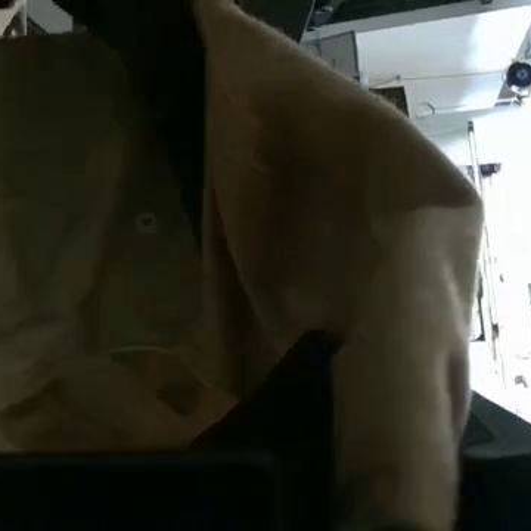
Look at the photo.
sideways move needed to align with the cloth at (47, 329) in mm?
98 millimetres left
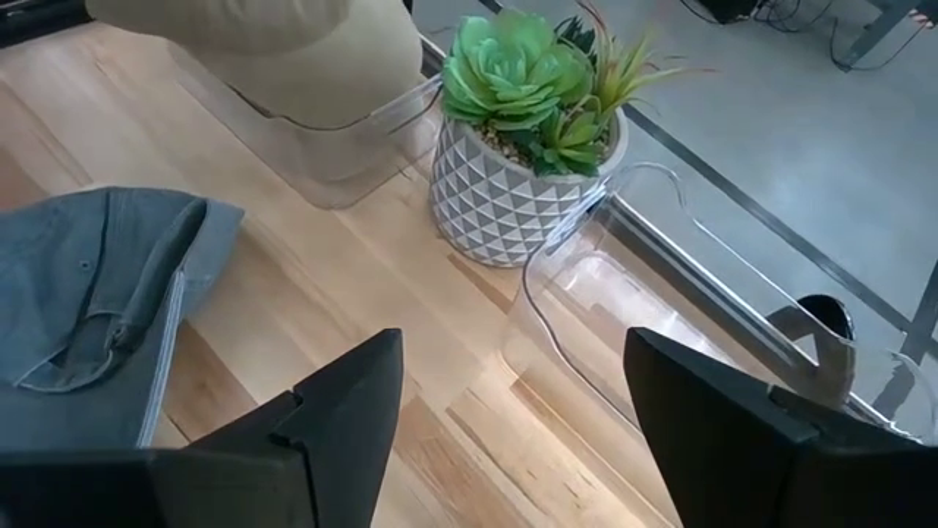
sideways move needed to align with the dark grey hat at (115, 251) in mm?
267 millimetres left
